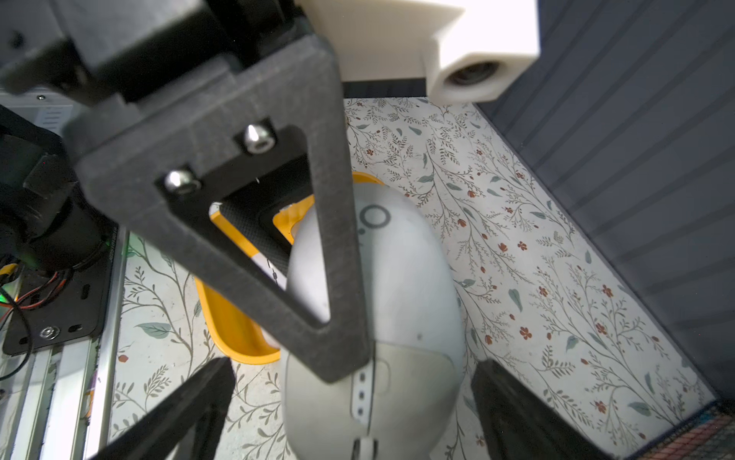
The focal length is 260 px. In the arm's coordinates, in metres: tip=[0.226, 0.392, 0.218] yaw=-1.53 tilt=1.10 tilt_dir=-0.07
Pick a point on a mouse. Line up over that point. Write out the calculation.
Mouse: at (397, 319)
Going straight down, the gripper lands at: (358, 372)
Offset right in the picture ≈ 0.006 m
Offset up in the picture ≈ 0.010 m
Picture right, in the arm's axes = (cos(yaw), sin(yaw)) = (cos(-1.53), sin(-1.53)) = (0.041, -0.999)
Picture up, in the arm's axes = (-sin(yaw), cos(yaw)) = (0.999, 0.041)
Move = offset right × picture right + offset up × picture up = 0.006 × (0.041, -0.999) + 0.010 × (0.999, 0.041) = (0.010, -0.006) m
New position = tip + move = (0.226, 0.392) + (0.010, -0.006) = (0.236, 0.386) m
Length of the move = √(0.010² + (-0.006)²) = 0.012 m
Lined up before the move (within 0.02 m)? 0.012 < 0.02, so yes
